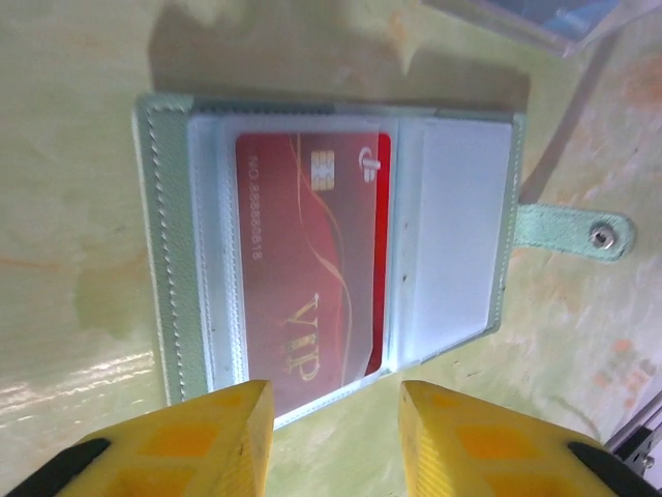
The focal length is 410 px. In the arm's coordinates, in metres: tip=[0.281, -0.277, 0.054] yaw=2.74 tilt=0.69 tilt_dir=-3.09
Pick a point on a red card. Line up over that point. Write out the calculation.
Red card: pixel (310, 259)
Where the gripper would land: (273, 329)
Gap right in the picture ≈ 0.012 m
Gap up in the picture ≈ 0.019 m
Picture right, in the arm's axes = (cos(yaw), sin(yaw)) = (cos(2.74), sin(2.74)) = (-0.920, 0.391)
Picture up, in the arm's axes = (-sin(yaw), cos(yaw)) = (-0.391, -0.920)
Move = gap right × picture right + gap up × picture up = 0.012 × (-0.920, 0.391) + 0.019 × (-0.391, -0.920) = (-0.018, -0.013) m
New position = tip + move = (0.281, -0.277) + (-0.018, -0.013) = (0.263, -0.290) m
Distance to move = √((-0.018)² + (-0.013)²) = 0.022 m
Lined up to begin with (within 0.02 m)? 0.022 ≥ 0.02, so no
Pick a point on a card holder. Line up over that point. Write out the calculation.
Card holder: pixel (455, 228)
Where the gripper would land: (273, 329)
Gap right in the picture ≈ 0.081 m
Gap up in the picture ≈ 0.021 m
Picture right, in the arm's axes = (cos(yaw), sin(yaw)) = (cos(2.74), sin(2.74)) = (-0.920, 0.391)
Picture up, in the arm's axes = (-sin(yaw), cos(yaw)) = (-0.391, -0.920)
Move = gap right × picture right + gap up × picture up = 0.081 × (-0.920, 0.391) + 0.021 × (-0.391, -0.920) = (-0.083, 0.012) m
New position = tip + move = (0.281, -0.277) + (-0.083, 0.012) = (0.198, -0.265) m
Distance to move = √((-0.083)² + 0.012²) = 0.084 m
Lined up to begin with (within 0.02 m)? 0.084 ≥ 0.02, so no
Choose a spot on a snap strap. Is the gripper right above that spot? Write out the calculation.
Snap strap: pixel (573, 230)
Where the gripper would land: (273, 329)
Gap right in the picture ≈ 0.157 m
Gap up in the picture ≈ 0.014 m
Picture right, in the arm's axes = (cos(yaw), sin(yaw)) = (cos(2.74), sin(2.74)) = (-0.920, 0.391)
Picture up, in the arm's axes = (-sin(yaw), cos(yaw)) = (-0.391, -0.920)
Move = gap right × picture right + gap up × picture up = 0.157 × (-0.920, 0.391) + 0.014 × (-0.391, -0.920) = (-0.150, 0.049) m
New position = tip + move = (0.281, -0.277) + (-0.150, 0.049) = (0.131, -0.228) m
Distance to move = √((-0.150)² + 0.049²) = 0.158 m
Lined up (within 0.02 m)? 0.158 ≥ 0.02, so no
